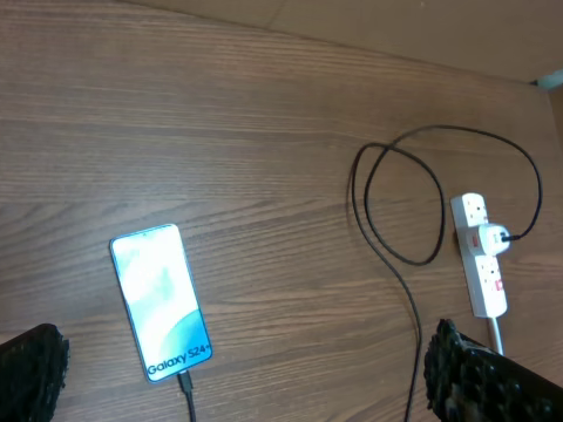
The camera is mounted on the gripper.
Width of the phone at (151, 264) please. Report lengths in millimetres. That'd be about 73 mm.
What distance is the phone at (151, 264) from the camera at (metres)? Its depth is about 0.418 m.
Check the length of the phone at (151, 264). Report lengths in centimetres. Somewhere around 15.6 cm.
